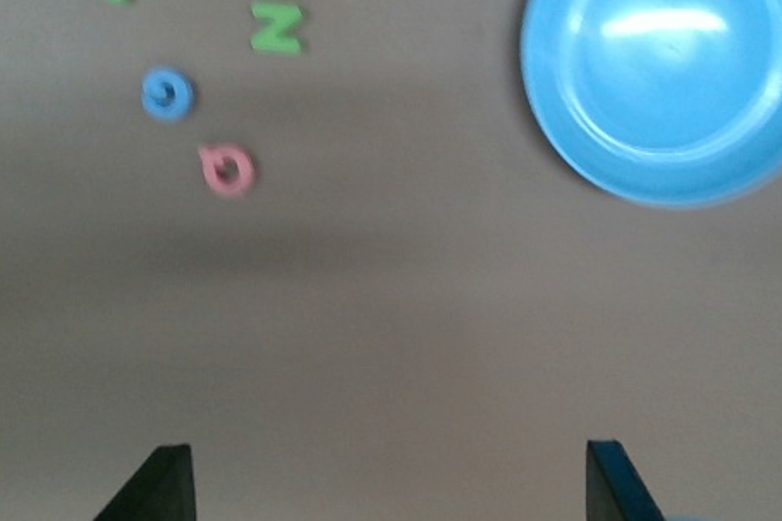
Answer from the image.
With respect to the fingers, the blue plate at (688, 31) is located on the right.
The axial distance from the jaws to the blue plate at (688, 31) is 274 mm.
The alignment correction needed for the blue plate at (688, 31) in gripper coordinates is 175 mm right and 143 mm up.
